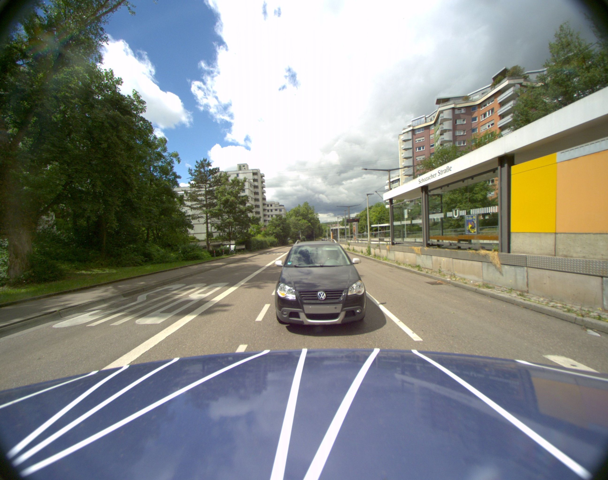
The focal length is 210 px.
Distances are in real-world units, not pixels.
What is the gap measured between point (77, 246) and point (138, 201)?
4.89 meters

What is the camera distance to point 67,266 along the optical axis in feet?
37.2

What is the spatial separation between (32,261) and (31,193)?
281 cm

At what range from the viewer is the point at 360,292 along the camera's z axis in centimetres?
356

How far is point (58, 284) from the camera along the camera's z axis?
8.35m

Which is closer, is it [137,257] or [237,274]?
[237,274]

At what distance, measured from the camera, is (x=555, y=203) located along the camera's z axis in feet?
13.6

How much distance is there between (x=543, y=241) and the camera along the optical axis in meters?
4.41

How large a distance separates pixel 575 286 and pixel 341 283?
4289mm

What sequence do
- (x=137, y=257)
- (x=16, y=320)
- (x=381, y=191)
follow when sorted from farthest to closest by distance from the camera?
1. (x=381, y=191)
2. (x=137, y=257)
3. (x=16, y=320)

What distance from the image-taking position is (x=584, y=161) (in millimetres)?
3683

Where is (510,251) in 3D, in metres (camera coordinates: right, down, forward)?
(4.95, 0.23, 5.15)

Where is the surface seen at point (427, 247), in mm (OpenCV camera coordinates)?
(5007, 191, 8775)

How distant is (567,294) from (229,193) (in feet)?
84.7

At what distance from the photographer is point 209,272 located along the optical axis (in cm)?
1180

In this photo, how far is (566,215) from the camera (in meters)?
3.98

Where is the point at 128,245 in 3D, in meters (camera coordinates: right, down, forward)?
(-13.96, 0.24, 16.88)

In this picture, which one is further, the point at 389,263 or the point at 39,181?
the point at 389,263

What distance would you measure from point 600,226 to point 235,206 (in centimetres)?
2497

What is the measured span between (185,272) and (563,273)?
13491mm

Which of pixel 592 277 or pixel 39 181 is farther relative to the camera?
pixel 39 181

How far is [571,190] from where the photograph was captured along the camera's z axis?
390 centimetres

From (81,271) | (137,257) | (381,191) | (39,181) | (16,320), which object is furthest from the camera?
(381,191)
